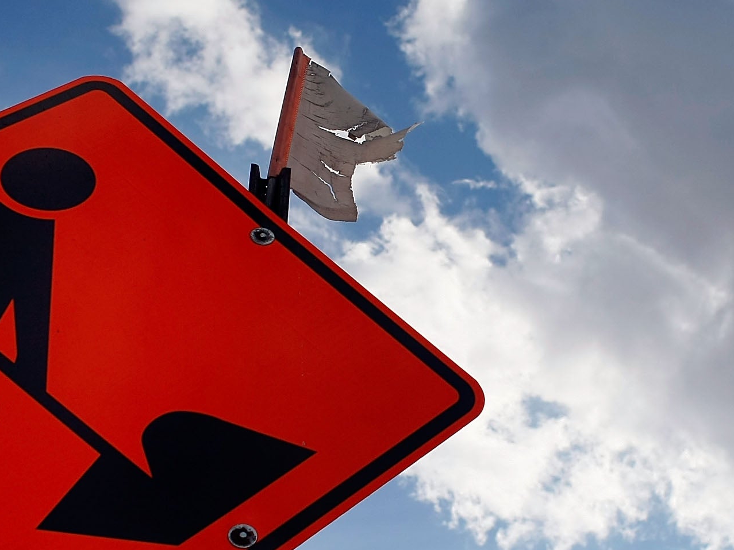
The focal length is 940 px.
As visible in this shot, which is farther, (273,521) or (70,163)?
(70,163)

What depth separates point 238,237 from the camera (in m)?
2.82

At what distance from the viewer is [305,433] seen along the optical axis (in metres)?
2.38

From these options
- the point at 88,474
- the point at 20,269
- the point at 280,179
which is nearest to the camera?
the point at 88,474

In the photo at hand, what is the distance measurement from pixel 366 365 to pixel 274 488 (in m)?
0.47

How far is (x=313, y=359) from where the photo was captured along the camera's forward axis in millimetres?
2554

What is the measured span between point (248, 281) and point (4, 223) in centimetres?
70

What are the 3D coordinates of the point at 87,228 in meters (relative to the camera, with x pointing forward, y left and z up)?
(2.75, 0.80, 0.13)

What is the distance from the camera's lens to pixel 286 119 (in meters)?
3.74

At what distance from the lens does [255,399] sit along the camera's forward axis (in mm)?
2410

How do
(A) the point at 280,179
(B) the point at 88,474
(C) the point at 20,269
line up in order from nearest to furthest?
(B) the point at 88,474 < (C) the point at 20,269 < (A) the point at 280,179

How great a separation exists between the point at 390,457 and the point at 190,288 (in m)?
0.74

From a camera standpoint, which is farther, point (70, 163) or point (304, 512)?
point (70, 163)

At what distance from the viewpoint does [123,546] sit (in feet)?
6.83

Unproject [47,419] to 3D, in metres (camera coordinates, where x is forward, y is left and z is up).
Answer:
(2.26, 0.76, -0.34)

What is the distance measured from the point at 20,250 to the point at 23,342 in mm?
347

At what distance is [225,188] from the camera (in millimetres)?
2958

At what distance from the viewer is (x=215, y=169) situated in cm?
301

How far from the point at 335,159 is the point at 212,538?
1.92 meters

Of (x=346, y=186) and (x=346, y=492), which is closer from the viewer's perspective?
(x=346, y=492)

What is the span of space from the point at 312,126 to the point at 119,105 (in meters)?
0.86

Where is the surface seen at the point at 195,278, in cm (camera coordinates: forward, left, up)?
(267, 48, -1)

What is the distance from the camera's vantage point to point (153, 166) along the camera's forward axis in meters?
2.98
